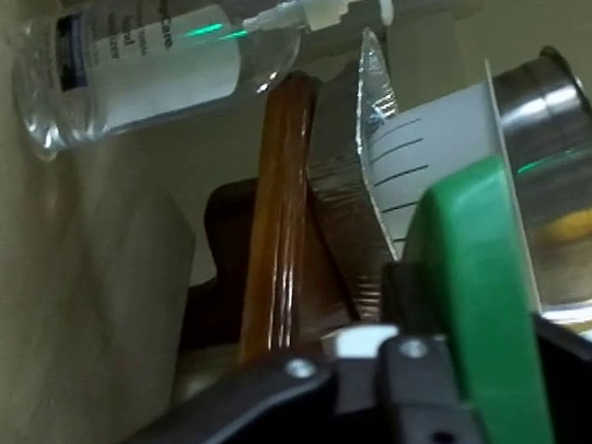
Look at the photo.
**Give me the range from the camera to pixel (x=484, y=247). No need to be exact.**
13 cm

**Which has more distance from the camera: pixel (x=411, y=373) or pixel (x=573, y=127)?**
pixel (x=573, y=127)

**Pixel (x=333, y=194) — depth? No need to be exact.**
64 cm

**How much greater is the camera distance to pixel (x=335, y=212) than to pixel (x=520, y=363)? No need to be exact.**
52 cm

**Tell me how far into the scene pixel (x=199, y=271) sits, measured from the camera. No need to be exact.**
79 cm

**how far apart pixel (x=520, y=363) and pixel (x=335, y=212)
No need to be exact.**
52 cm

